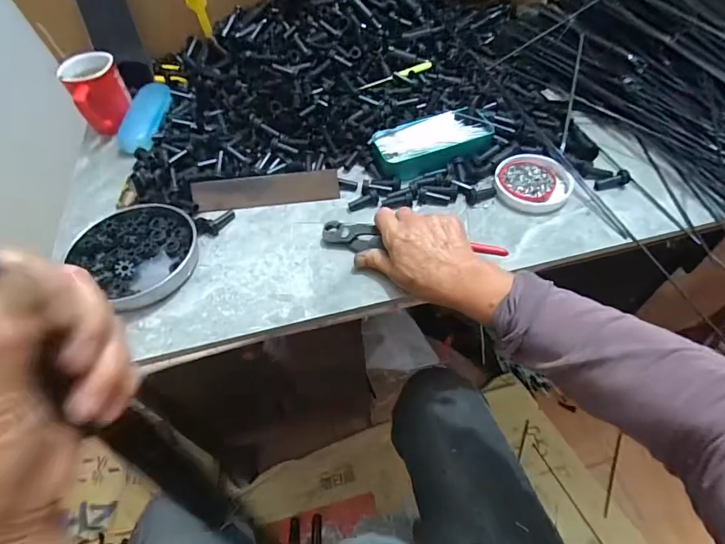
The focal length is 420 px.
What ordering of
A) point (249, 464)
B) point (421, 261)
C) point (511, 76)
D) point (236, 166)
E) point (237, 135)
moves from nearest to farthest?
point (421, 261) < point (236, 166) < point (237, 135) < point (511, 76) < point (249, 464)

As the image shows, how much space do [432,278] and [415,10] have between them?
54.7 cm

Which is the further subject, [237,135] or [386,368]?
[386,368]

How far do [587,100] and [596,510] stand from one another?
930 millimetres

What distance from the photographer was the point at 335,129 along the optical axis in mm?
571

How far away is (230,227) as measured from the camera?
51.1 centimetres

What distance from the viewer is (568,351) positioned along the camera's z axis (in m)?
0.309

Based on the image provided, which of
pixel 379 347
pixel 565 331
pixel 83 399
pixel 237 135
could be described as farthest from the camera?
pixel 379 347

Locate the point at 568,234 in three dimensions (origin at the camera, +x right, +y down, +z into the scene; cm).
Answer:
(23.5, -4.2, 48.0)

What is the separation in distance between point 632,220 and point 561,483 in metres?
0.834

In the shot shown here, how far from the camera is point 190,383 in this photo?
3.320ft

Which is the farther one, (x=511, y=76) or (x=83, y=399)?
(x=511, y=76)

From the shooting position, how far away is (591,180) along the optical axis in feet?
1.732

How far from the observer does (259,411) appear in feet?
3.600

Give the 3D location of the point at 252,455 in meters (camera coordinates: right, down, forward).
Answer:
(-0.285, 0.475, 1.086)

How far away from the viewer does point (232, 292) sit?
0.456 meters

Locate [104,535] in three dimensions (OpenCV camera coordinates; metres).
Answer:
(-0.535, 0.548, 0.873)

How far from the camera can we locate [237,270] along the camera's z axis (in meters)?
0.475

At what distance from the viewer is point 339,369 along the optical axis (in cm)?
114.9

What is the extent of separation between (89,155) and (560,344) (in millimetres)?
675

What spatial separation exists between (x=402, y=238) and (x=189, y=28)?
631 mm

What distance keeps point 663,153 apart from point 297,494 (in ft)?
3.341

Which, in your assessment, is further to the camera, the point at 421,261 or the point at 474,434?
the point at 474,434
